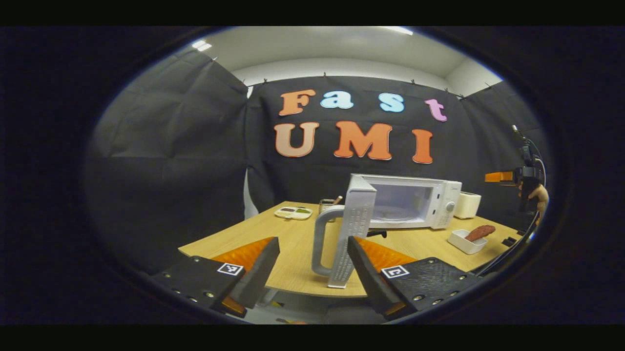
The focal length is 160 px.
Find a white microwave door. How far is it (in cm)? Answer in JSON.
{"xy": [354, 228], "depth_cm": 18.8}
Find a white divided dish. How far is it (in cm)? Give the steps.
Location: (291, 212)
Edge pixels: (274, 212), (311, 214)
Span in pixels = √((311 − 274)² + (214 − 212)²) = 37 px
True span ≈ 18.2 cm
Depth = focal length × true span / span in pixels = 160 × 18.2 / 37 = 78.7 cm
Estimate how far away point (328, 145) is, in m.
1.014
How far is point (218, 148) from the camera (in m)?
0.868
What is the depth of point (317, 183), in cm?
107.3
